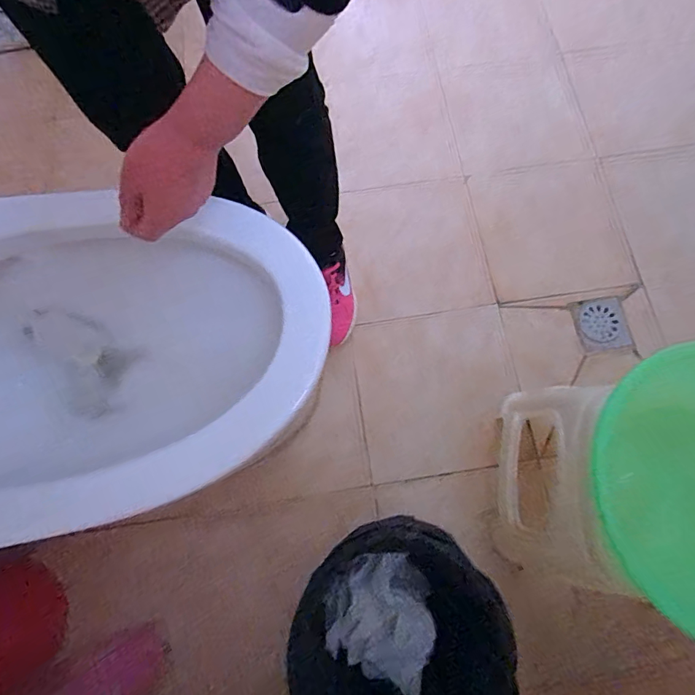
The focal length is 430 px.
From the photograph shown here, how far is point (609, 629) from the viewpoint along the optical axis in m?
0.63

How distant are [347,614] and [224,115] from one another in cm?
62.9

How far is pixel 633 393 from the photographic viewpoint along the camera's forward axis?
2.029ft

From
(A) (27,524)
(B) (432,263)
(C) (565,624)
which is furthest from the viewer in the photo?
(B) (432,263)

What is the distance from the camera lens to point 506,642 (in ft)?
1.59

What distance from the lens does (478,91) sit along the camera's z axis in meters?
1.01

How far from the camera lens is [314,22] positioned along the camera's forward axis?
264 millimetres

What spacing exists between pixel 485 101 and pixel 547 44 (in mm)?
230

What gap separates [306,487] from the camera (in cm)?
79.6

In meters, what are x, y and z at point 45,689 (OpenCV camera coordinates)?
(-0.426, 0.484, 0.651)

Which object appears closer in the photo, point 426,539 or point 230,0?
point 230,0

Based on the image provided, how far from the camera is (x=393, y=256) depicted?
897mm

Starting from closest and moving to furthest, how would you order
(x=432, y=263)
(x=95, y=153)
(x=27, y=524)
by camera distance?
(x=27, y=524), (x=432, y=263), (x=95, y=153)

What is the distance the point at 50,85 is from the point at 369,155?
77.2 centimetres

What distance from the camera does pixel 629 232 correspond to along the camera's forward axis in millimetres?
861

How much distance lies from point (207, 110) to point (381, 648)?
68.6 cm

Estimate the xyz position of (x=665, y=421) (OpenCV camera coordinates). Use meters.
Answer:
(0.437, 0.101, 0.584)

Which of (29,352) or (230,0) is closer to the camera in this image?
(230,0)

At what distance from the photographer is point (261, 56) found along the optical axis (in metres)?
0.27

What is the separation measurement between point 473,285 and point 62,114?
102.1cm

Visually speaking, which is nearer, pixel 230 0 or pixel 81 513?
pixel 230 0

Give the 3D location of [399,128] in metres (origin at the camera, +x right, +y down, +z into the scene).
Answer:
(0.119, -0.491, 0.944)

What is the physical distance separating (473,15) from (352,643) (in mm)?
1373
